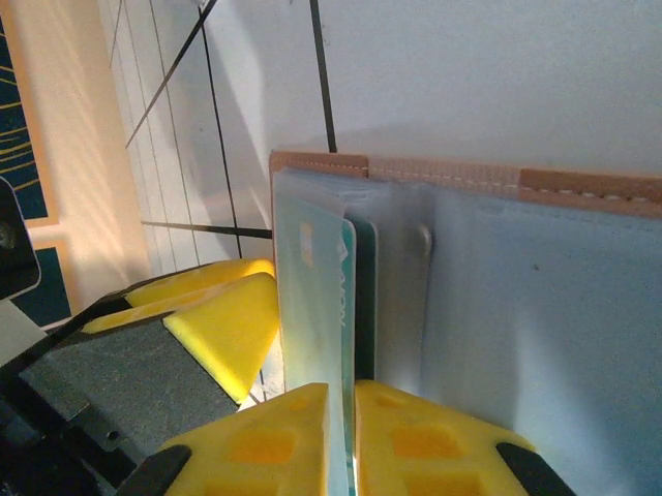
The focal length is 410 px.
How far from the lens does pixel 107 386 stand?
117 mm

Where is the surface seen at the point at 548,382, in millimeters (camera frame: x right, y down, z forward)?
(37, 22, 68)

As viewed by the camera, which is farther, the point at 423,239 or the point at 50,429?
the point at 50,429

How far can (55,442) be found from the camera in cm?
12.2

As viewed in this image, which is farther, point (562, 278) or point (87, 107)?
point (87, 107)

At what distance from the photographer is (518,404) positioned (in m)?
0.074

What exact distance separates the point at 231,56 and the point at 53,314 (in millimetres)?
573

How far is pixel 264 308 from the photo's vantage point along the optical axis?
0.448 ft

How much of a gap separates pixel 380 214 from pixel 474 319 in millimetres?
29

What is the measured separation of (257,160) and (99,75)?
56.5cm

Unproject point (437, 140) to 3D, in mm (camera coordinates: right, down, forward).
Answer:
(21, -23, 82)

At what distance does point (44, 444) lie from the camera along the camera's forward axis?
121mm

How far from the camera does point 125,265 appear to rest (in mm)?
624

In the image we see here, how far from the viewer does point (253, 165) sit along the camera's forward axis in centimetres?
16.9

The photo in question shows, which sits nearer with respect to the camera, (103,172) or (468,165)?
(468,165)

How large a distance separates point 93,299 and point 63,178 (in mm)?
180

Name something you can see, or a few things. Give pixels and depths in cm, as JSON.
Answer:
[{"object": "pale teal credit card", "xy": [316, 280], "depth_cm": 10.0}]

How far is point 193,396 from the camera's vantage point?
0.120 m
